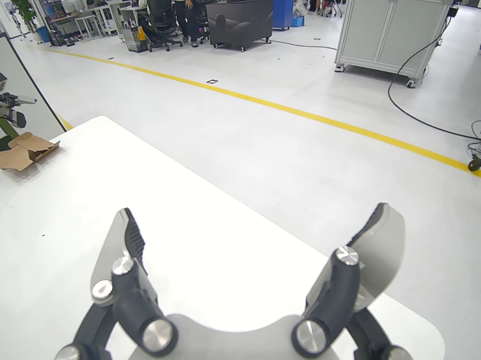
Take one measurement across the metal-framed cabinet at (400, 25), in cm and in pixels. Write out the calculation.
Physical size ≈ 84.1 cm
Edges: (344, 13), (441, 34)
Apparent size = √((441 − 344)² + (34 − 13)²) = 99 px
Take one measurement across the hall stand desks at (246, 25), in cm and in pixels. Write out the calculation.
Physical size ≈ 91.0 cm
Edges: (208, 29), (272, 23)
Apparent size = √((272 − 208)² + (29 − 23)²) = 64 px
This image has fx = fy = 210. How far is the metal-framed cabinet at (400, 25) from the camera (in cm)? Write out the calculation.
Depth = focal length × physical size ÷ apparent size = 210 × 84.1 ÷ 99 = 178.4 cm
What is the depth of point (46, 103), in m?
1.142
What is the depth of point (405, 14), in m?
1.540
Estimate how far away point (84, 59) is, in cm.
313.1
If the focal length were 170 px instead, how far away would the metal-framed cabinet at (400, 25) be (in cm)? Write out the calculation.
Depth = focal length × physical size ÷ apparent size = 170 × 84.1 ÷ 99 = 144.4 cm
